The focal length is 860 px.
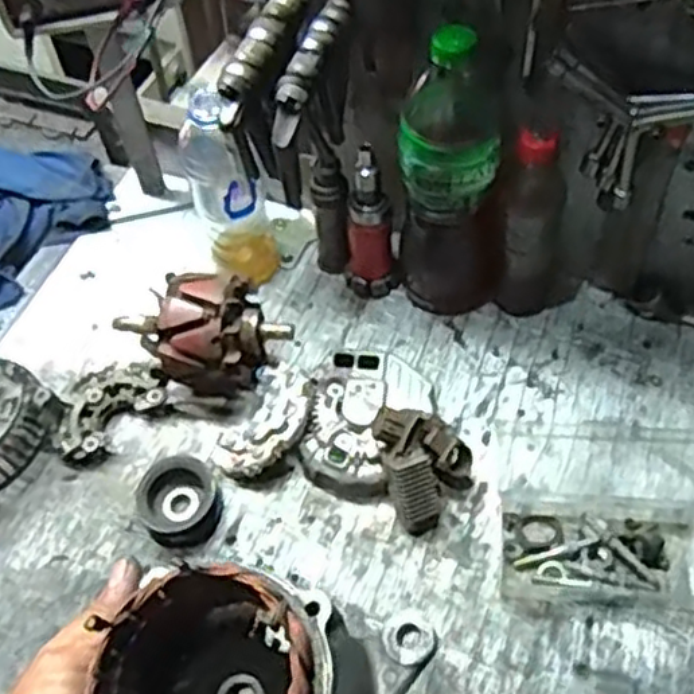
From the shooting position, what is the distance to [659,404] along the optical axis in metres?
0.703

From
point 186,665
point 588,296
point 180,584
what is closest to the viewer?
point 180,584

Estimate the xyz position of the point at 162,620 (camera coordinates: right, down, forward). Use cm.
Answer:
(-9.7, 14.3, 46.9)

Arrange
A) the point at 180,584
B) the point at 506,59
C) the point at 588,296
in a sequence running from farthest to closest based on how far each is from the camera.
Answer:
1. the point at 588,296
2. the point at 506,59
3. the point at 180,584

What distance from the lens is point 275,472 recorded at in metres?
0.685

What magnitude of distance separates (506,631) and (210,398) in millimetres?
288

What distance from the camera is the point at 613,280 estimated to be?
749mm

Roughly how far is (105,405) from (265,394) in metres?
0.140

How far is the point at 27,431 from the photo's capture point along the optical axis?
27.48 inches

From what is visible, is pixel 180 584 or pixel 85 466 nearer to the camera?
pixel 180 584

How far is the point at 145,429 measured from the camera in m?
0.724

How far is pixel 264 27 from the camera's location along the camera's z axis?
587 millimetres

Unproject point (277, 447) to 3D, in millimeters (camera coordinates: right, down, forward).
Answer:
(-53, 76, 672)

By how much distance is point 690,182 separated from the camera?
2.096 feet

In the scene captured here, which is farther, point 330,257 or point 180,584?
point 330,257

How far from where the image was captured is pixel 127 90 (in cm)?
77.5

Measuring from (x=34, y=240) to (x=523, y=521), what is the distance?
54.2cm

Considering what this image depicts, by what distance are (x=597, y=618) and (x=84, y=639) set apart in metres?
0.351

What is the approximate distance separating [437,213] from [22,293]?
408 millimetres

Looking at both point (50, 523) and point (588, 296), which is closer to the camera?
point (50, 523)

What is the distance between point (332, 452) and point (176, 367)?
0.143 meters

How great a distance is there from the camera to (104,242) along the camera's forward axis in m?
0.844

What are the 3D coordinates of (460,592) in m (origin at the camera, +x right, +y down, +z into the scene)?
(0.082, 0.175, 0.633)
